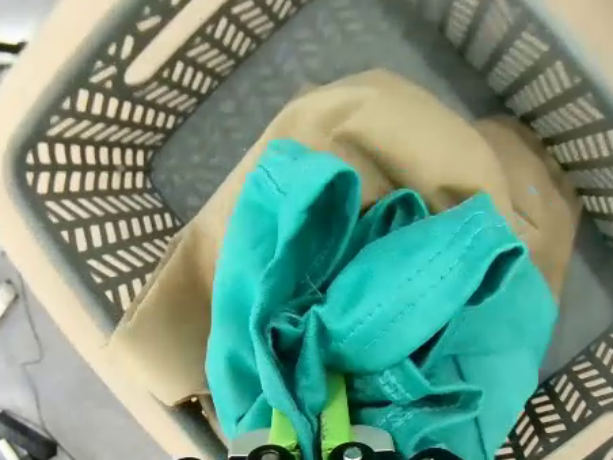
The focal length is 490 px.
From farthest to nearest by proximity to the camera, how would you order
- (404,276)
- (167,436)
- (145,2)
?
(167,436), (145,2), (404,276)

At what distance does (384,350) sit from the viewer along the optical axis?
0.415ft

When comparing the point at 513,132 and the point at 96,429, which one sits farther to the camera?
the point at 96,429

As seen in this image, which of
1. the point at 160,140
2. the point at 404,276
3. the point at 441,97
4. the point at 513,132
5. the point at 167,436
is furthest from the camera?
the point at 167,436

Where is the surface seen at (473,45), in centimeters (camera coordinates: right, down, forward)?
(8.9, -9.7, 23.7)

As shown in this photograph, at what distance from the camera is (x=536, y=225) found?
24.1 cm

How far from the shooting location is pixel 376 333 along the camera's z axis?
12.7 centimetres

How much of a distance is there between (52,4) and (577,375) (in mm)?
1537

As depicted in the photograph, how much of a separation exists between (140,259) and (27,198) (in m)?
0.07

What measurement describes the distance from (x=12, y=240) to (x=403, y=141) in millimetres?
322

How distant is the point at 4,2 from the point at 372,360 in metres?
1.70

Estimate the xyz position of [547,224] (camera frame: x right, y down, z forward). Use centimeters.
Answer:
(13.0, -0.3, 24.5)

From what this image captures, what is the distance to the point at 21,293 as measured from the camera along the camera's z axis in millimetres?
1410

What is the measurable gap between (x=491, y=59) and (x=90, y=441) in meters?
1.66

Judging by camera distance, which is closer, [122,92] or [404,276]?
[404,276]

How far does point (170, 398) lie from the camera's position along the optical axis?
19.6 cm

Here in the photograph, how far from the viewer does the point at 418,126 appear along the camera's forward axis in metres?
0.23

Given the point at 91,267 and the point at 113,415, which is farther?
the point at 113,415

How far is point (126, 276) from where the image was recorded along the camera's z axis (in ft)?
0.76

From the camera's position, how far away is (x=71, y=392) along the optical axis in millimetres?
1422

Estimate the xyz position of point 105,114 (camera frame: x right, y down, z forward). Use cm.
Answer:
(-10.5, -6.1, 23.8)

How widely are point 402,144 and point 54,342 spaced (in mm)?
1507

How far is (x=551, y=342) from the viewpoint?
0.922ft
